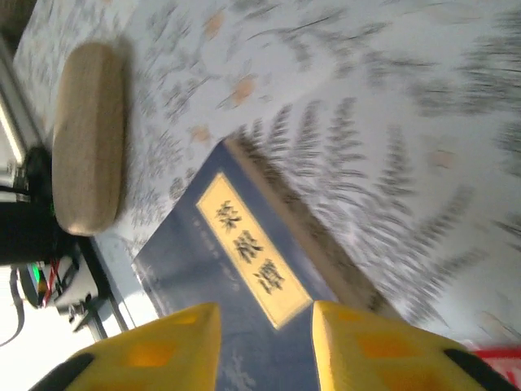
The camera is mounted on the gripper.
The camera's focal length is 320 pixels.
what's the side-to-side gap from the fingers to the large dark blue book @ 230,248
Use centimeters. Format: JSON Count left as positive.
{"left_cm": 2.0}

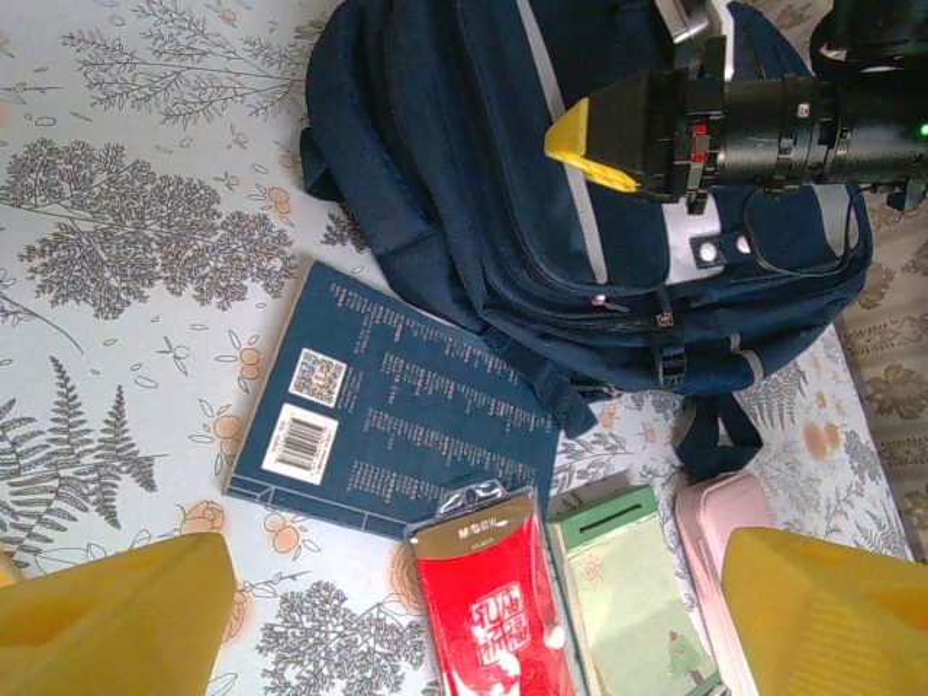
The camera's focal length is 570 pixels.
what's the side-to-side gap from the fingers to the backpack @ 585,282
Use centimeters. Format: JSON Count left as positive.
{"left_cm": -7.0}

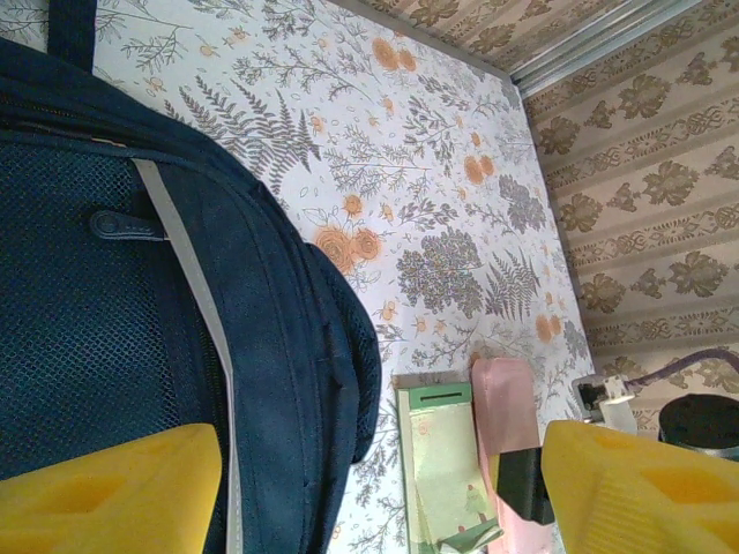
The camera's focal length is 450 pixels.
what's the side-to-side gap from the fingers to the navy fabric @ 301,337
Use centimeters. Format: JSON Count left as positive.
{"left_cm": 4.2}

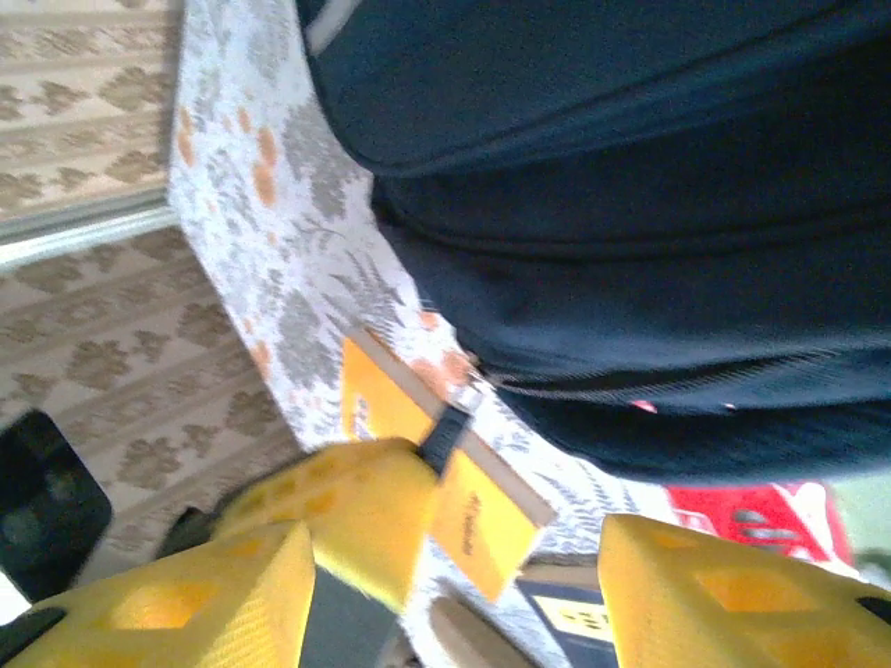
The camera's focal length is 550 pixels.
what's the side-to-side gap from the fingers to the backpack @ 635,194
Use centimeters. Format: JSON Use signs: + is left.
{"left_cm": -4.7}

